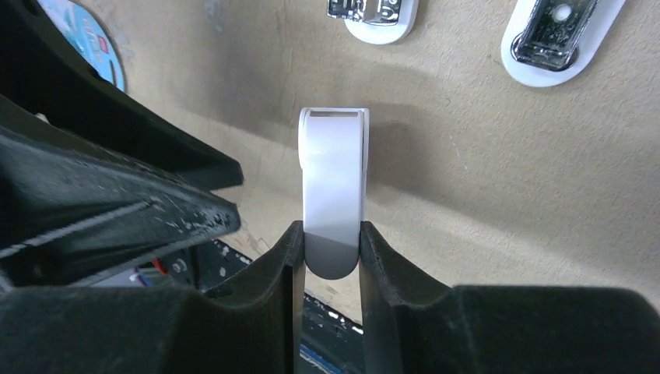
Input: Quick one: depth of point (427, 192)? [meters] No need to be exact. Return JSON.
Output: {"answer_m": 0.16}
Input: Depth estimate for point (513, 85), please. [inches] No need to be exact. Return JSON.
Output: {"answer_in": 5}
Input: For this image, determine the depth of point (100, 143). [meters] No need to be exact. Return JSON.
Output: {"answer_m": 0.15}
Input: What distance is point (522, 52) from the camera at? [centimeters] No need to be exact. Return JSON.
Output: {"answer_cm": 11}
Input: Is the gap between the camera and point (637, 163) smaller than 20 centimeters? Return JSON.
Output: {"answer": true}
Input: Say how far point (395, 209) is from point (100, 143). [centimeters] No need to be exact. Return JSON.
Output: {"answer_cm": 15}
